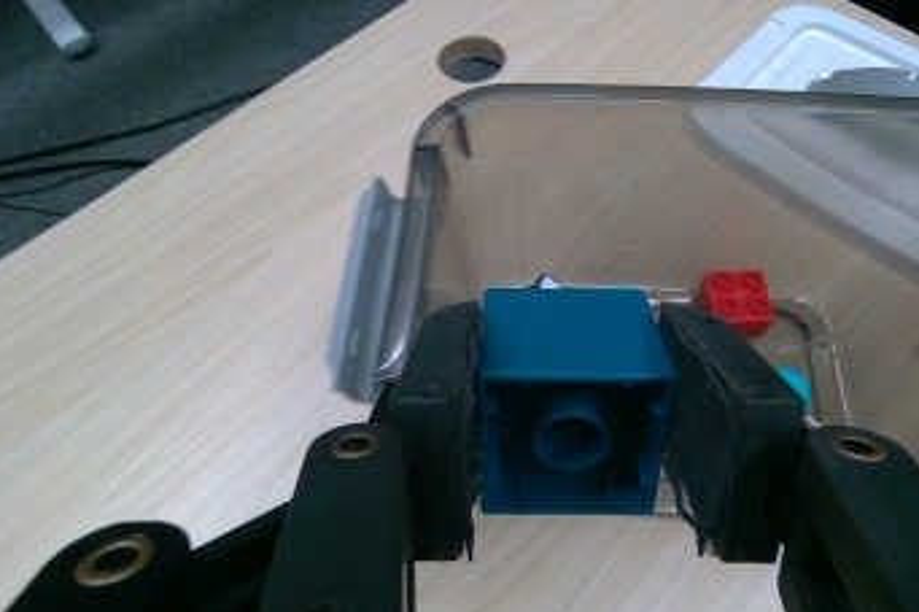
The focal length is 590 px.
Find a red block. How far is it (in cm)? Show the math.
Location: (731, 297)
Edge pixels: (699, 303), (769, 303)
Size in the image = 769 - 699 = 70 px
True size ~ 3.6 cm
Distance from the camera = focal length * true size / size in the image = 590 * 3.6 / 70 = 30.3 cm
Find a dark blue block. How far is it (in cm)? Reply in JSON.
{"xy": [578, 373], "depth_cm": 9.6}
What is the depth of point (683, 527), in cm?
28.3
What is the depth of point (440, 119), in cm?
22.9
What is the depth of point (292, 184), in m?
0.38
